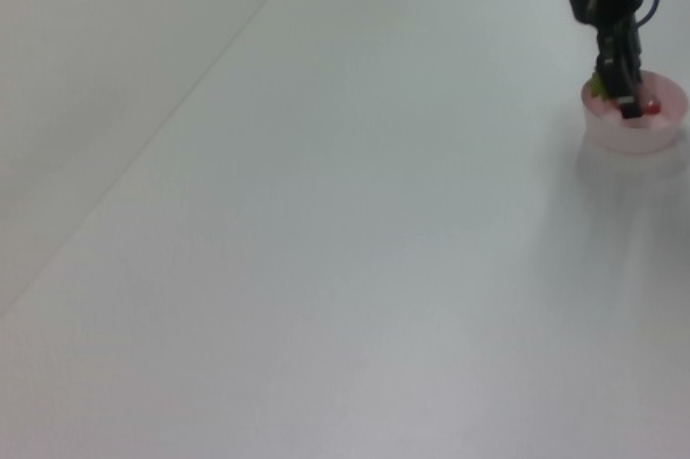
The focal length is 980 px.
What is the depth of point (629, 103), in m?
1.07
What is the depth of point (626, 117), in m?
1.08
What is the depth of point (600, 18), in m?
1.02
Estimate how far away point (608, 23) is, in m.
1.02
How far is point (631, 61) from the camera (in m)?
1.05
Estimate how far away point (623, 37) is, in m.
1.04
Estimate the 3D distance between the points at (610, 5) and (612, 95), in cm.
10.1
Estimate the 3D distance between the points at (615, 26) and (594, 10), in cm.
2.8
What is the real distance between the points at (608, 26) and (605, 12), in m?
0.02
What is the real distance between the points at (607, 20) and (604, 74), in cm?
5.7
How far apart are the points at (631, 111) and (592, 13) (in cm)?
12.8
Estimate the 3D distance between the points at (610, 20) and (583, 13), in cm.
2.9
